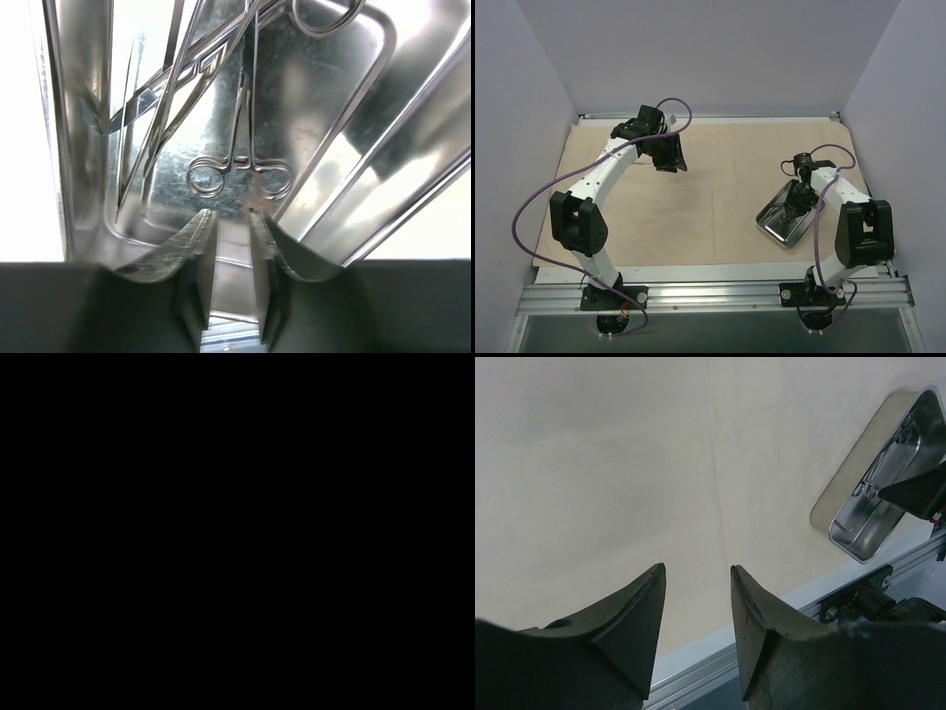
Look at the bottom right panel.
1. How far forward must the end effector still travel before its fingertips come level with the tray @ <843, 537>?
229 mm.
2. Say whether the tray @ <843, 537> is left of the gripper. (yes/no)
no
